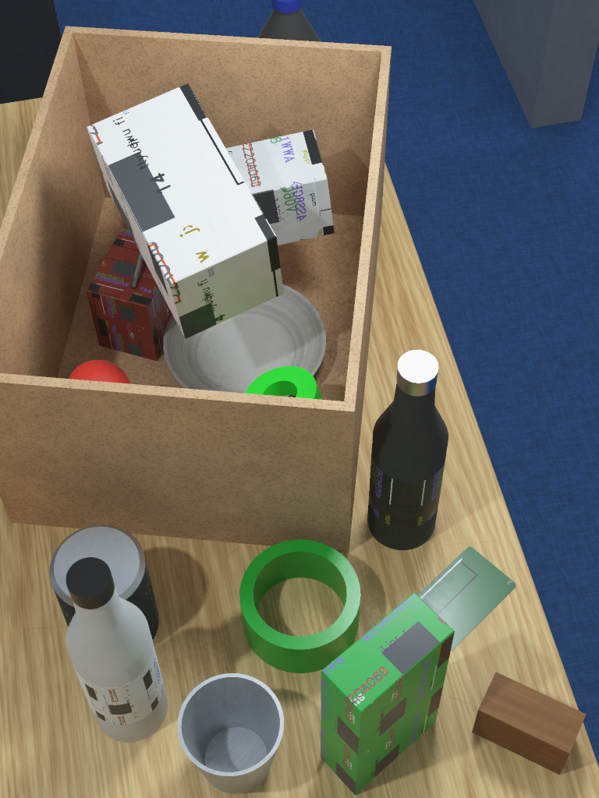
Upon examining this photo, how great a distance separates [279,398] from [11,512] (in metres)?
0.313

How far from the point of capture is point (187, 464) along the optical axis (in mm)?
1017

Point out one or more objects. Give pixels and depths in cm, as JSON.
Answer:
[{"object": "card", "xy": [466, 592], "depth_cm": 108.8}, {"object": "bottle", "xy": [114, 655], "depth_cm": 89.5}]

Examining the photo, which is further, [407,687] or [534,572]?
[534,572]

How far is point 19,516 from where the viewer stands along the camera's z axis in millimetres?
1122

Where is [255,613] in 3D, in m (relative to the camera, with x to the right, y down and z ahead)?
(-0.035, 0.173, 1.028)

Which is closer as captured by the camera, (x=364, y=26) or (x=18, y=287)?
(x=18, y=287)

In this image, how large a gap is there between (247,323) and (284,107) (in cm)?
20.9

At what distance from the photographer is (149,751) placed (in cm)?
101.4

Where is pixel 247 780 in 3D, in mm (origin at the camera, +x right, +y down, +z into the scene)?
(-39, 284, 951)

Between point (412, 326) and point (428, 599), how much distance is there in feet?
0.961

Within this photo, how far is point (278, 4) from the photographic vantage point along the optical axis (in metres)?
1.219

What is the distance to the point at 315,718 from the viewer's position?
3.372 ft

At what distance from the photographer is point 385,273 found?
1.291 m

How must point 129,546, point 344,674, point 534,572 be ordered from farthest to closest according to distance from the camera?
point 534,572, point 129,546, point 344,674

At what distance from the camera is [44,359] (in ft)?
3.828

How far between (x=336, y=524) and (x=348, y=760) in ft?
0.674

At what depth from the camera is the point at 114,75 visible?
1210 millimetres
